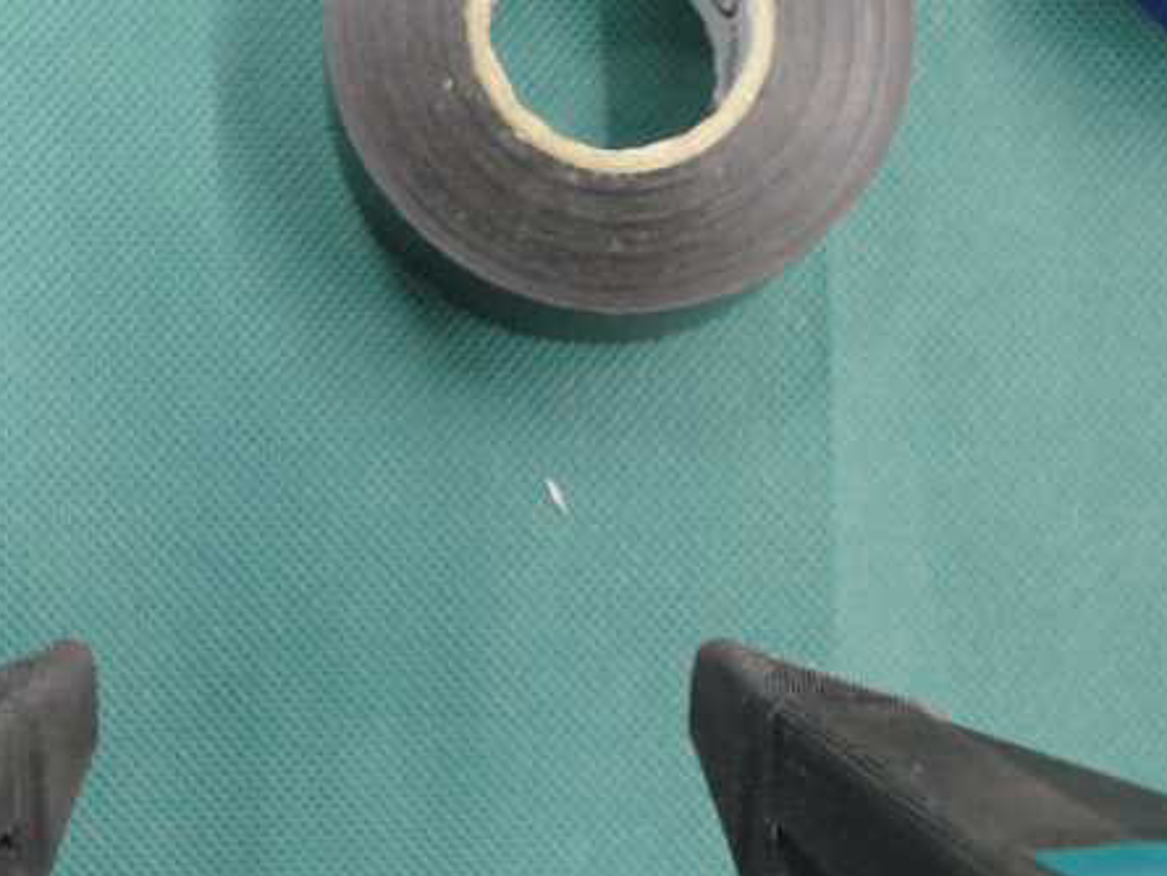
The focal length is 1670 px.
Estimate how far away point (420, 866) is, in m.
0.21
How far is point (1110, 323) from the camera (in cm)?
21.6
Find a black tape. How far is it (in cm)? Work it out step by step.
Location: (583, 242)
Opposite edges: (350, 169), (877, 169)
Apparent span = 877 - 350 = 527 px
True span ≈ 6.3 cm
Depth = focal length * true span / apparent span = 1670 * 6.3 / 527 = 20.0 cm
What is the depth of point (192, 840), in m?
0.21
